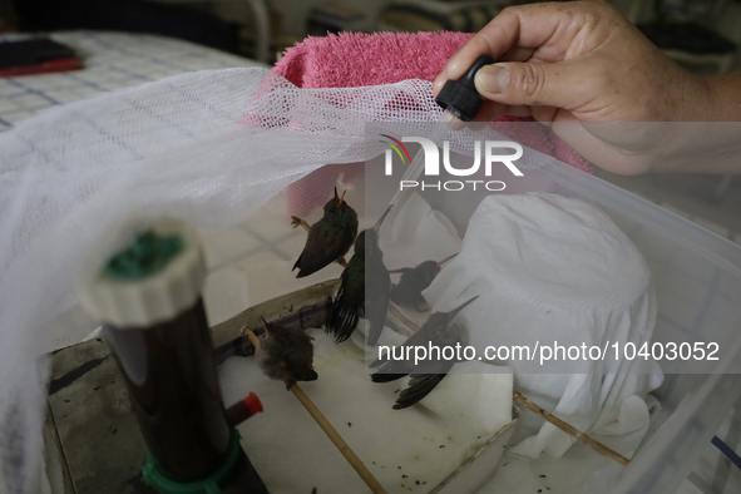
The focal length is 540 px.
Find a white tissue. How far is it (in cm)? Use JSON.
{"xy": [559, 305], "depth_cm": 35.7}
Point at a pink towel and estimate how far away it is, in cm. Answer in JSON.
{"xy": [389, 69], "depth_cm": 44.3}
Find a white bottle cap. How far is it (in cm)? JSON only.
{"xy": [149, 280], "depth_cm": 19.2}
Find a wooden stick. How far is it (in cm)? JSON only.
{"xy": [539, 409], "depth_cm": 34.5}
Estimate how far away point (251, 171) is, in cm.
33.0
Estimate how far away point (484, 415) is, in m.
0.361
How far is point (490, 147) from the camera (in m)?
0.442
